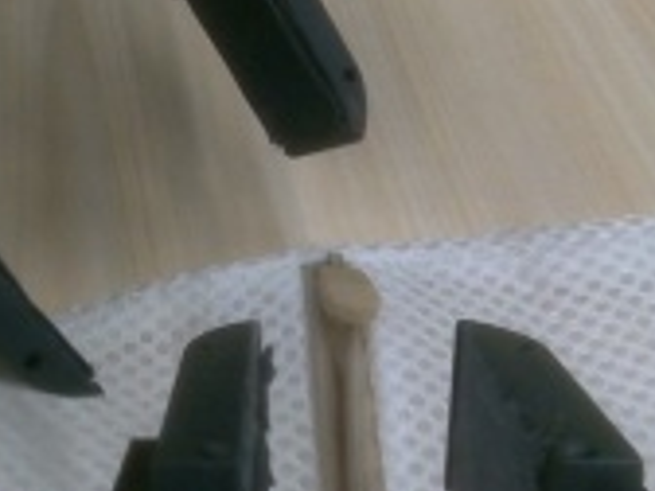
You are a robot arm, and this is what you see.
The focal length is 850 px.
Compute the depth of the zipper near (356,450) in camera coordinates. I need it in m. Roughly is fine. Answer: Around 0.16 m.
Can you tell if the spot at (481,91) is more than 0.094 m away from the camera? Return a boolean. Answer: True
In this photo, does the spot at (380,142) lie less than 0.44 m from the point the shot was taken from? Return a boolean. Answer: True
